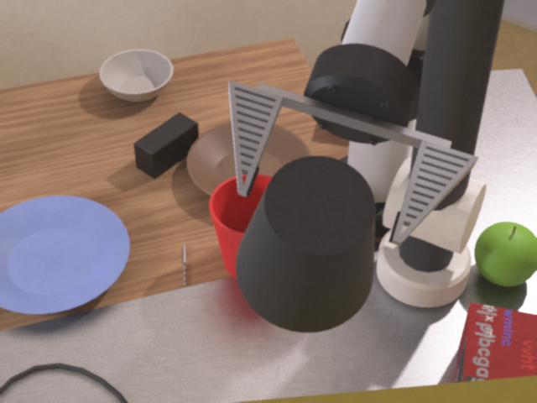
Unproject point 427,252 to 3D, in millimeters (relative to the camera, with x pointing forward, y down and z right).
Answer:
(931, 50, 156)

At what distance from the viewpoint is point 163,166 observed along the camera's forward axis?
109.1cm

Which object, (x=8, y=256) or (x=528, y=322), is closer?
(x=528, y=322)

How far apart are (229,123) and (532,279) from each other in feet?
1.284

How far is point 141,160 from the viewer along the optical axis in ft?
3.569

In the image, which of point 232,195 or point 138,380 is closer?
point 138,380

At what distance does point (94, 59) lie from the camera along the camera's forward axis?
1591 millimetres

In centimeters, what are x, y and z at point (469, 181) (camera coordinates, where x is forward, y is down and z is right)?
(89.9, -1.9, 19.1)

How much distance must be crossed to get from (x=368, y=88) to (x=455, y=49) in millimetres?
198

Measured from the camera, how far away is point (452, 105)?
78.4cm

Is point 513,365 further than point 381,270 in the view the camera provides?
No

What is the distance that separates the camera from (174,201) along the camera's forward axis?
42.01 inches

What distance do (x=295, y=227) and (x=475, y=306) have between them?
412 millimetres

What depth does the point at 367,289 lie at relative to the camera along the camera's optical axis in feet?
1.881

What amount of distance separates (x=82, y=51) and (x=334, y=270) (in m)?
1.151

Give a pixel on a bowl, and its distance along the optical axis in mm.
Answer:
[136,74], 1223 mm

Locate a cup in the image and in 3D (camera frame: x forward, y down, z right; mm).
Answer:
[310,246], at (505, 24, 22)

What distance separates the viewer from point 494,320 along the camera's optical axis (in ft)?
2.828

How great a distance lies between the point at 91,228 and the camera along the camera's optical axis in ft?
3.361
